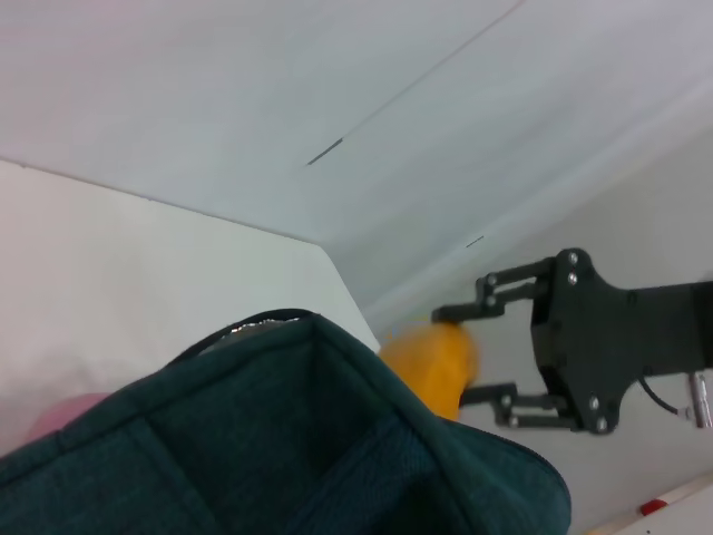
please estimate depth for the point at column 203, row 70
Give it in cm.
46.4 cm.
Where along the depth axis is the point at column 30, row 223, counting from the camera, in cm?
Somewhere near 44.1 cm.
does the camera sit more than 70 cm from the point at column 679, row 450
Yep
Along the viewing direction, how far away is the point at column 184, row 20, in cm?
The point at column 184, row 20 sits about 41.3 cm away.
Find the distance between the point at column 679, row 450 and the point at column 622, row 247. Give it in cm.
Somewhere around 46.1 cm.
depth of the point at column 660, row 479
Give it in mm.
Roughly 1510 mm.
